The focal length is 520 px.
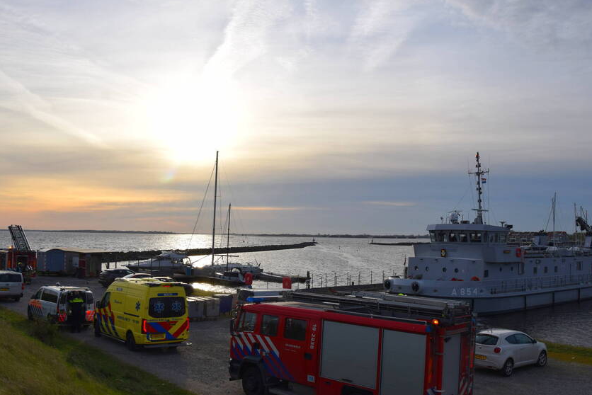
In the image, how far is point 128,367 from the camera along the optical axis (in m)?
15.6

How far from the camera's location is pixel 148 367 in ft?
52.8

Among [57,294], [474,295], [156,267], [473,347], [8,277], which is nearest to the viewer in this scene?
[473,347]

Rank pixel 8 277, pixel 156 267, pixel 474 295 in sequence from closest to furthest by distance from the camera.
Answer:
pixel 8 277
pixel 474 295
pixel 156 267

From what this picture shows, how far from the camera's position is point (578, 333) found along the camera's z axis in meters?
34.9

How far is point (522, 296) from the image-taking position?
41.9 m

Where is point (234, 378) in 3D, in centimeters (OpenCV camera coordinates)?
(-162, 476, 1357)

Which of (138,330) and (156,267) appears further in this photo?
(156,267)

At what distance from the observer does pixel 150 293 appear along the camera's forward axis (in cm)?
1795

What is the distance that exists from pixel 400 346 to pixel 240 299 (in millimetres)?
19748

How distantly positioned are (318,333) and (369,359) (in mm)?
1497

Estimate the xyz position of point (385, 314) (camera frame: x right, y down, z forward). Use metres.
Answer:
(2.01, 2.63, 11.46)

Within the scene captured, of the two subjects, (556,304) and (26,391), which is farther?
(556,304)

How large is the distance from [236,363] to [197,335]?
327 inches

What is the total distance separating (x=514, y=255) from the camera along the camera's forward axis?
135 ft

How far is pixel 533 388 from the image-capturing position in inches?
570

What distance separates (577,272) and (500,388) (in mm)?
45813

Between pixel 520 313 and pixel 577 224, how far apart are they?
28668 mm

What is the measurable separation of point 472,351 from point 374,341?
2233 mm

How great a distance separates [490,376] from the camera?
51.4 feet

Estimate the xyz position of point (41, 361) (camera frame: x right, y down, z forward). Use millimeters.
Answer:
(-6040, 3905, 12466)

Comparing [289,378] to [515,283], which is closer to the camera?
[289,378]

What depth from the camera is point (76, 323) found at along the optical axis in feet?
70.5
